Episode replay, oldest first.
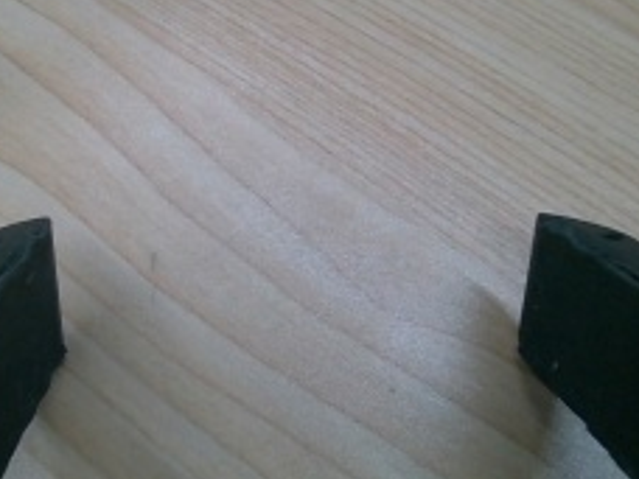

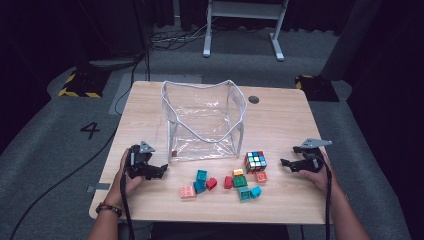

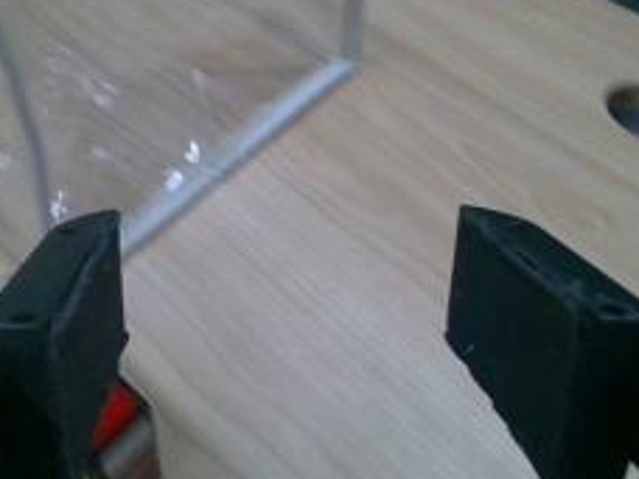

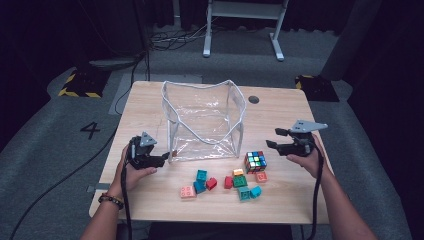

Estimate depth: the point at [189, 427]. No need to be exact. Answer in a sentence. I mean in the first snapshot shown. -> The point at [189, 427] appears at a camera distance of 10 cm.
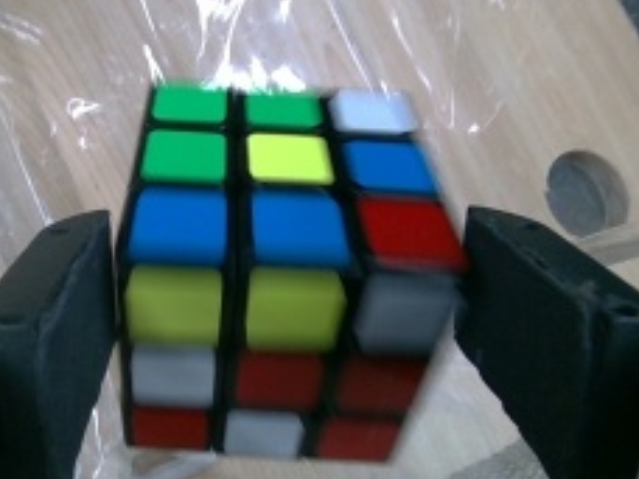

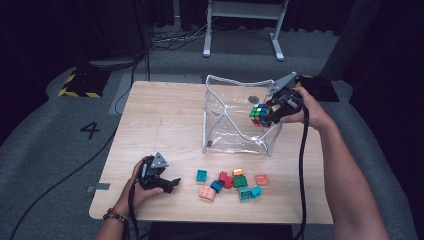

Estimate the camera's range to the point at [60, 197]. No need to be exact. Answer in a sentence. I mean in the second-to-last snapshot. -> The camera is separated from the point at [60, 197] by 25 cm.
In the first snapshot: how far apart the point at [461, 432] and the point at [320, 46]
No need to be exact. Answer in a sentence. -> The distance from the point at [461, 432] to the point at [320, 46] is 8 cm.
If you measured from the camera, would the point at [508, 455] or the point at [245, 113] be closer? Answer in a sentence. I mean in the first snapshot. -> Of the point at [508, 455] and the point at [245, 113], nearest the camera position is the point at [508, 455].
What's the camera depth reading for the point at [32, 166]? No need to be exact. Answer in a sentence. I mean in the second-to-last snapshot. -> The camera is separated from the point at [32, 166] by 25 cm.
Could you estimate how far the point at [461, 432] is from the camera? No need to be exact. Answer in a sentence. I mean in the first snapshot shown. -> The depth of the point at [461, 432] is 10 cm.
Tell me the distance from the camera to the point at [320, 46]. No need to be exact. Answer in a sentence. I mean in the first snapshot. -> The point at [320, 46] is at a depth of 13 cm.
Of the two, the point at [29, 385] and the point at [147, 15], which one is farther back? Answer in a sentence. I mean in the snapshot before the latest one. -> Ranking the point at [29, 385] and the point at [147, 15] by depth, the farther comes out as the point at [147, 15].
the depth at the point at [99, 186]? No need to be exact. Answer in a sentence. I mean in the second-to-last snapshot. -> From the look of it, the point at [99, 186] is 26 cm from the camera.
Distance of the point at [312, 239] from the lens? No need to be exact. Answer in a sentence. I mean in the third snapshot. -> The point at [312, 239] lies at roughly 25 cm from the camera.
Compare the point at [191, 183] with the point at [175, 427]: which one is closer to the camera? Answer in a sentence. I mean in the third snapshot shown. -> Of the point at [191, 183] and the point at [175, 427], nearest the camera position is the point at [175, 427].
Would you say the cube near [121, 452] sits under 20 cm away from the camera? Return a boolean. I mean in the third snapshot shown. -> true
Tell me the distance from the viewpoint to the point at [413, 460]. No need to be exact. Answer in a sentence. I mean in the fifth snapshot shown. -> The depth of the point at [413, 460] is 28 cm.
